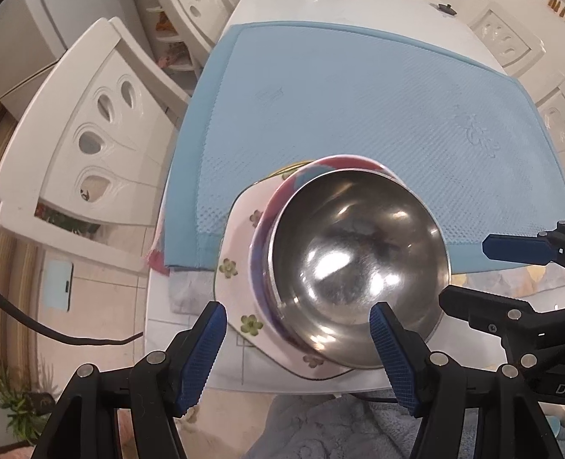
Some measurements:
Q1. Which lies at a shorter distance from the camera: the white flowered dish at (235,243) or the blue mat at (362,103)?
A1. The white flowered dish.

Q2. Q: distance between the blue mat at (362,103) and the white flowered dish at (235,243)?
A2. 0.277m.

Q3. what is distance of pixel (379,199) to the camera
A3. 0.153m.

